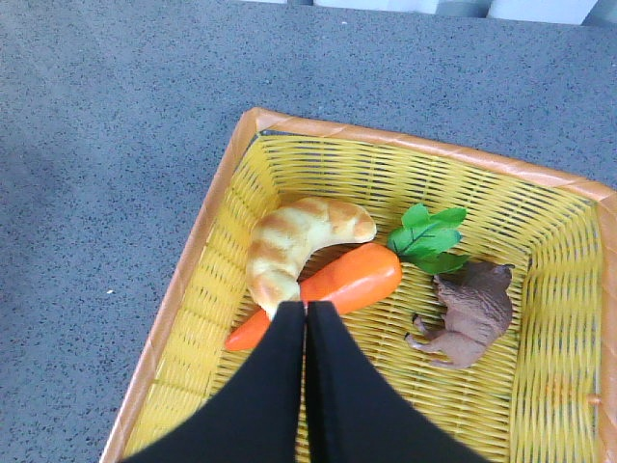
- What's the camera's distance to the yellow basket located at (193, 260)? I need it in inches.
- Estimated at 12.2 in.
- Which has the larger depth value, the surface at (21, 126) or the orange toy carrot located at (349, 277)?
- The surface at (21, 126).
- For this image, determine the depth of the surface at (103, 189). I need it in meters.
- Depth: 0.407 m.
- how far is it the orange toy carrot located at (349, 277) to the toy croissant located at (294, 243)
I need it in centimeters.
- roughly 4.8 cm
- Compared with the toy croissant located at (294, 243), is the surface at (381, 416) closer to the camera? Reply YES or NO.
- YES.
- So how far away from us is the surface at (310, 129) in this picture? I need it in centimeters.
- That's 35.1 cm.
